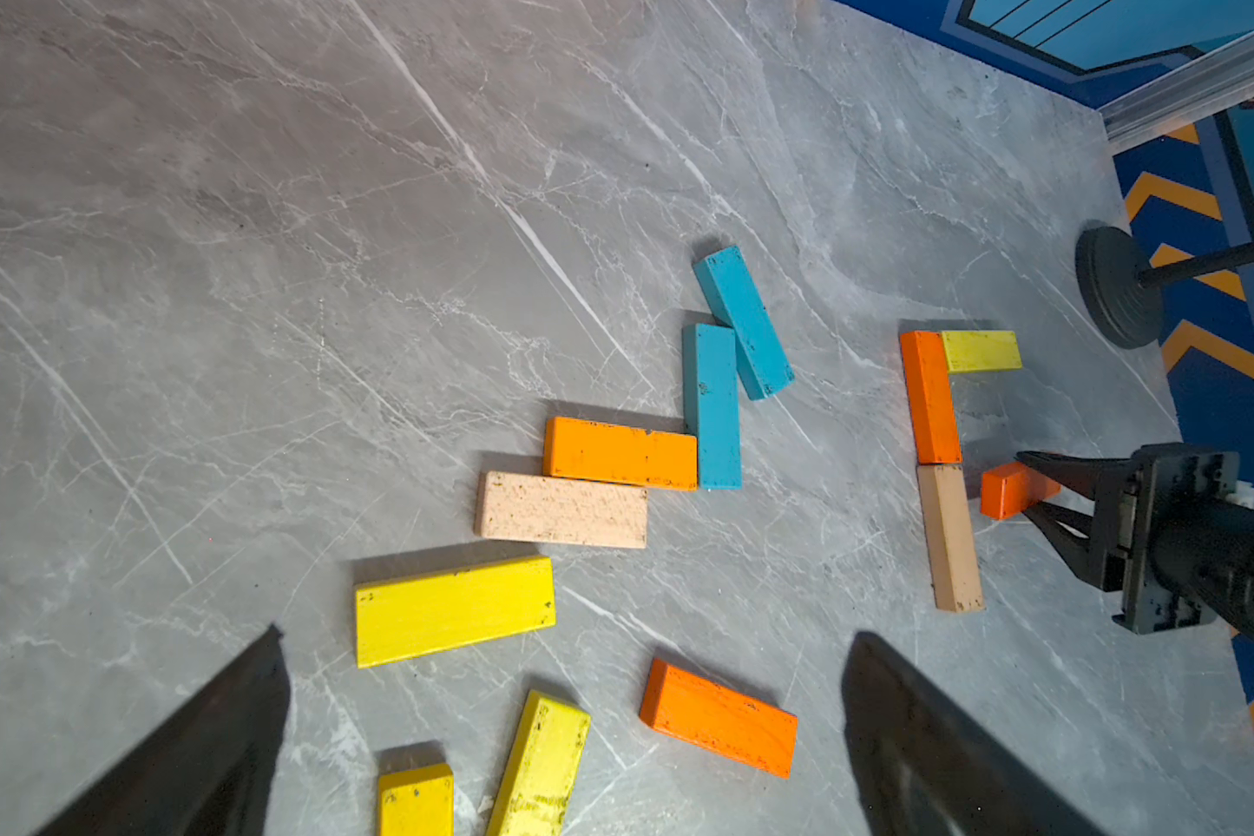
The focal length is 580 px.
<question>How long do you think the yellow block seen at <459, 608> is in centimeters? Tell me briefly.</question>
<answer>Maybe 8.6 centimeters.</answer>
<question>How far off is the yellow block seen at <459, 608> from whoever took this picture in centimeters? Tell me briefly.</question>
<answer>I'd estimate 25.7 centimeters.</answer>
